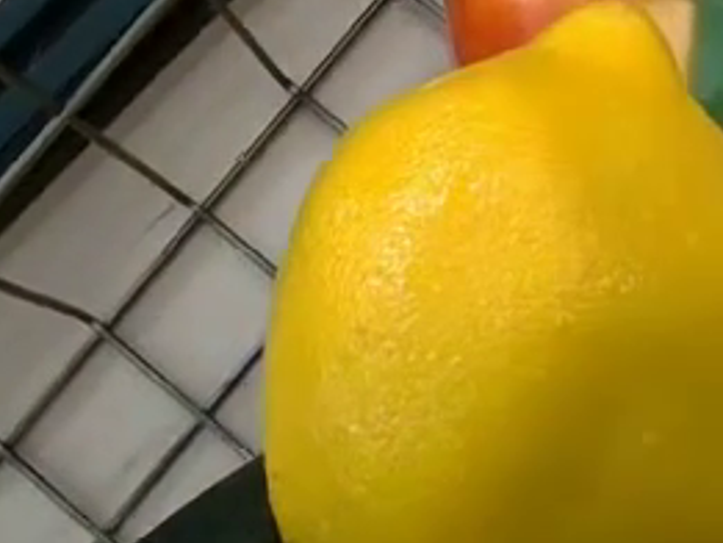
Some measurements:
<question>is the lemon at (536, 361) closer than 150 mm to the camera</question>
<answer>Yes</answer>
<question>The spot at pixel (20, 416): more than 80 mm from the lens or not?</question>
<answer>Yes</answer>
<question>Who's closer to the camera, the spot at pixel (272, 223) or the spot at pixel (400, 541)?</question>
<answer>spot at pixel (400, 541)</answer>
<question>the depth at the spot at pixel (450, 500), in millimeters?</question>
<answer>67</answer>
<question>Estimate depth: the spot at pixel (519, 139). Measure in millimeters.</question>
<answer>69</answer>
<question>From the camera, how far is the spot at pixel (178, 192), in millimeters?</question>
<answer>181</answer>
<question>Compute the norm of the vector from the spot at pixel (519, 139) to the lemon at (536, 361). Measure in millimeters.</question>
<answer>17</answer>
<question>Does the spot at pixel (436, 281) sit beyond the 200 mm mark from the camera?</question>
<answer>No</answer>
